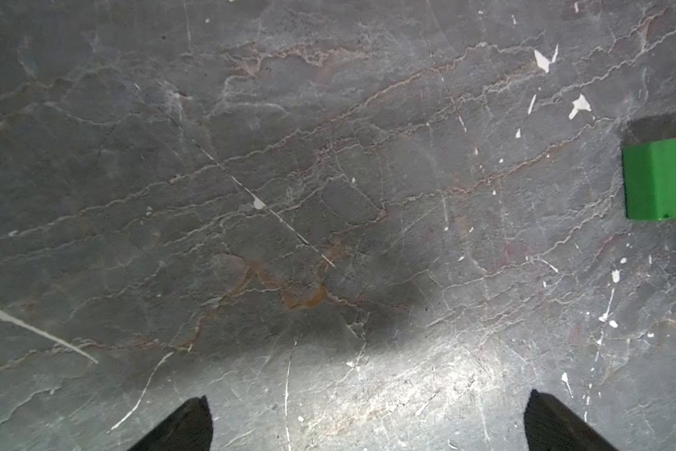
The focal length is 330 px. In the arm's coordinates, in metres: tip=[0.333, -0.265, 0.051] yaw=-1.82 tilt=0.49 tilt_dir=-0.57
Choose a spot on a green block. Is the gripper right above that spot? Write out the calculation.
Green block: at (666, 168)
Where the gripper would land: (353, 367)
Gap right in the image ≈ 0.126 m
Gap up in the image ≈ 0.074 m
Image right, in the arm's axes = (cos(yaw), sin(yaw)) = (cos(-1.82), sin(-1.82)) = (-0.247, -0.969)
Image up, in the arm's axes = (-sin(yaw), cos(yaw)) = (0.969, -0.247)
Move = gap right · image right + gap up · image up = 0.126 · (-0.247, -0.969) + 0.074 · (0.969, -0.247) = (0.041, -0.140) m
Target = tip + move = (0.333, -0.265) + (0.041, -0.140) = (0.374, -0.405) m
Distance to move = √(0.041² + (-0.140)²) = 0.146 m
Lined up (within 0.02 m)? 0.146 ≥ 0.02, so no
